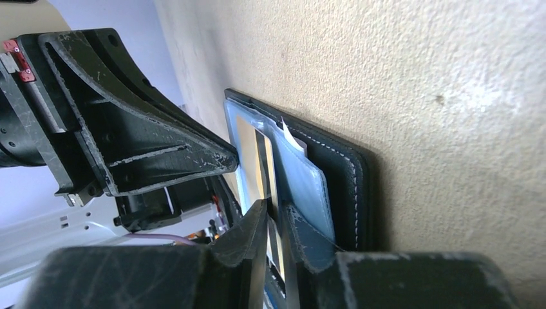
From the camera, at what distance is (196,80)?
347 millimetres

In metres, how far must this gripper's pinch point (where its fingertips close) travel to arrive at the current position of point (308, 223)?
0.04

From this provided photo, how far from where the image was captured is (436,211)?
2.47 inches

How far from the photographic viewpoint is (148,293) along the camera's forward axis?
3.0cm

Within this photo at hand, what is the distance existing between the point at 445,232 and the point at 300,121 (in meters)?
0.06

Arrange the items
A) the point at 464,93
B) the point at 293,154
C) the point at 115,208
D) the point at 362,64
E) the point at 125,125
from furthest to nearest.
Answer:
1. the point at 115,208
2. the point at 125,125
3. the point at 293,154
4. the point at 362,64
5. the point at 464,93

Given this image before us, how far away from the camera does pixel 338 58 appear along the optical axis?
0.254 feet

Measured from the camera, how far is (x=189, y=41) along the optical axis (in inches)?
11.59

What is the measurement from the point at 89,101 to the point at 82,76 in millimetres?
17

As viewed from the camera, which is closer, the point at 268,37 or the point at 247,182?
the point at 268,37

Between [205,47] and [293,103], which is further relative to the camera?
[205,47]

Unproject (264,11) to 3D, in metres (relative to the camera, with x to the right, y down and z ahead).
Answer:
(-0.005, -0.058, 0.110)

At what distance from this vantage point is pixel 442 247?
6.4cm

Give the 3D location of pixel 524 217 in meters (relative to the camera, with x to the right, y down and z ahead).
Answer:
(0.041, 0.010, 0.046)

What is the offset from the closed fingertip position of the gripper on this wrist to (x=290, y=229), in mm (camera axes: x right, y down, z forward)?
(6, -1, -51)

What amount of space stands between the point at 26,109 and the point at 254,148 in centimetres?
12.4

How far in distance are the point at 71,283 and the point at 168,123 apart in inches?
6.01

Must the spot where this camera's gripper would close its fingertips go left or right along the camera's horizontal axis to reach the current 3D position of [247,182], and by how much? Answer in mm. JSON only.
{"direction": "left", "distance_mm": 20}

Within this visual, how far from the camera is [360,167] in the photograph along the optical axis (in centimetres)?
7.7

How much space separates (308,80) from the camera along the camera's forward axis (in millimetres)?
96

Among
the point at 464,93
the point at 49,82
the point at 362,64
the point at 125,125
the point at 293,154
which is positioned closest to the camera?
the point at 464,93

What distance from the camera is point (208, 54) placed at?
23.3cm

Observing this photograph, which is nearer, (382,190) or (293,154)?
(382,190)

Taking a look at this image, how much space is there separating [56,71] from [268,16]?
0.397 feet

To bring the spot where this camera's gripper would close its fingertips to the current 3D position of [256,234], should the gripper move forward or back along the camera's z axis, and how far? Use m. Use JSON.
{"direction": "back", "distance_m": 0.056}

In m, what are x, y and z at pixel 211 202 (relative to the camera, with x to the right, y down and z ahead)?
(-0.111, 0.073, 0.466)

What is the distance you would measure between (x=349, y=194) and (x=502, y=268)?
0.132 ft
